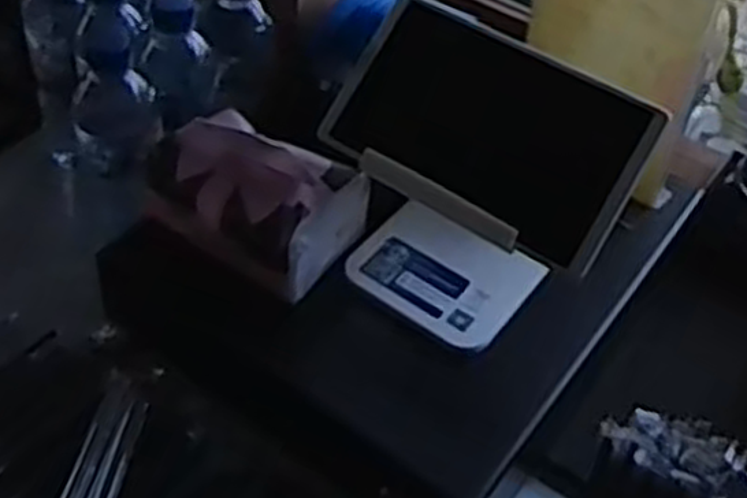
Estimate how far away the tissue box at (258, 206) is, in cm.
72.7
